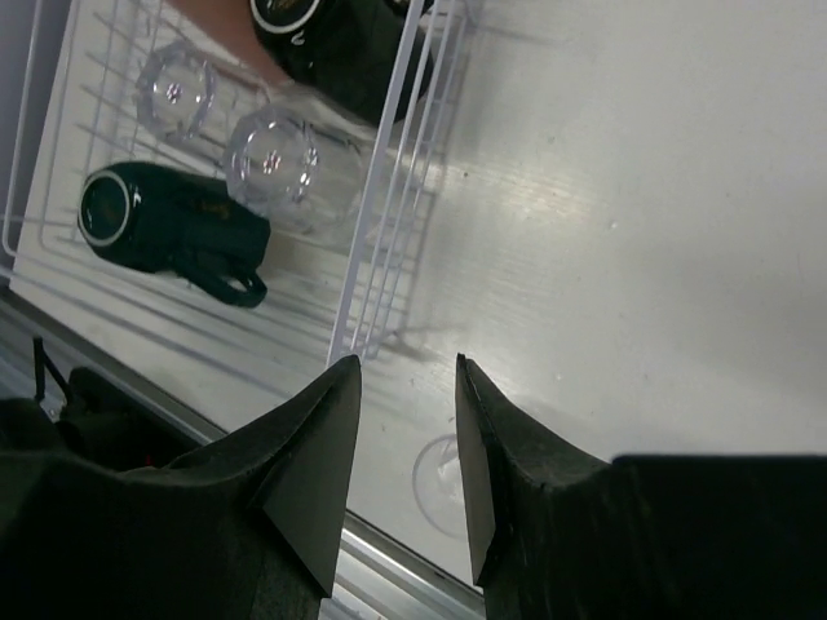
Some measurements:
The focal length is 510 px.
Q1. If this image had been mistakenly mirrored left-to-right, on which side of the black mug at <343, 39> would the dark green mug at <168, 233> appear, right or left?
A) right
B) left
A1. A)

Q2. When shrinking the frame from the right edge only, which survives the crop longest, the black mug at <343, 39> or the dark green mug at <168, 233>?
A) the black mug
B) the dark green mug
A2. B)

